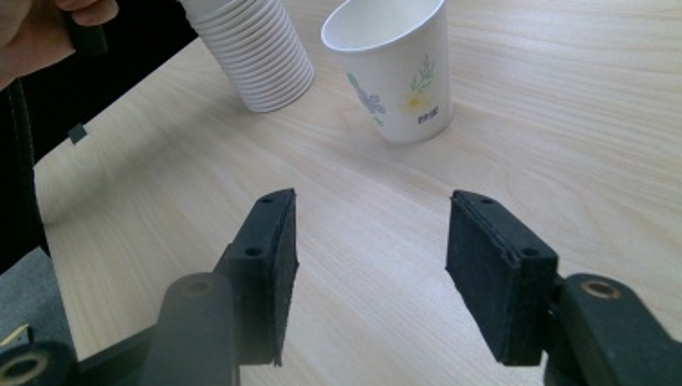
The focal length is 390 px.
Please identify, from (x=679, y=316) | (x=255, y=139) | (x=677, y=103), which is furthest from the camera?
(x=255, y=139)

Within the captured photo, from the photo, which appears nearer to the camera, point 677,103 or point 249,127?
point 677,103

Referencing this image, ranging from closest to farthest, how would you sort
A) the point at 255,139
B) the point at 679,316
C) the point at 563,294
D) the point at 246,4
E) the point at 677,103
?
the point at 563,294 → the point at 679,316 → the point at 677,103 → the point at 246,4 → the point at 255,139

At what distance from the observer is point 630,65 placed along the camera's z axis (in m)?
0.23

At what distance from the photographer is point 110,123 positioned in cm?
47.2

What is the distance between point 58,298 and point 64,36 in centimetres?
145.8

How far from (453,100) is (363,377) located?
18.8cm

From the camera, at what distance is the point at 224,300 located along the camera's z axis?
0.07 meters

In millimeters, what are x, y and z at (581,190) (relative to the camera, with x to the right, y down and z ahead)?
(120, -1, 194)

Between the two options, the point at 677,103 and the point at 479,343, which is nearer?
the point at 479,343

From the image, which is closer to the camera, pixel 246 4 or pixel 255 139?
pixel 246 4

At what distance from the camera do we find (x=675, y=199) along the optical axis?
0.573 feet

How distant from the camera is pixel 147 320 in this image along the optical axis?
0.812 ft

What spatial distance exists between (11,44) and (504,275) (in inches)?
14.74

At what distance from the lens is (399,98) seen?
0.736 ft

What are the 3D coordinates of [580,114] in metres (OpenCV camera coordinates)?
(0.136, -0.045, 0.223)

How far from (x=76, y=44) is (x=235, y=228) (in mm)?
199

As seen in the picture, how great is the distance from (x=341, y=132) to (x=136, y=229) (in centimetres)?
18.3

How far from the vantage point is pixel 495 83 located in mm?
265

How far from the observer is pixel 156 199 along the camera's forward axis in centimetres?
33.1

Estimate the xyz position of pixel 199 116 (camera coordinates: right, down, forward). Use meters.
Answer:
(-0.144, -0.078, 0.396)

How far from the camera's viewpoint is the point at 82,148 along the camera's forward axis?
45.5 centimetres

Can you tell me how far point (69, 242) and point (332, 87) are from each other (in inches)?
10.56
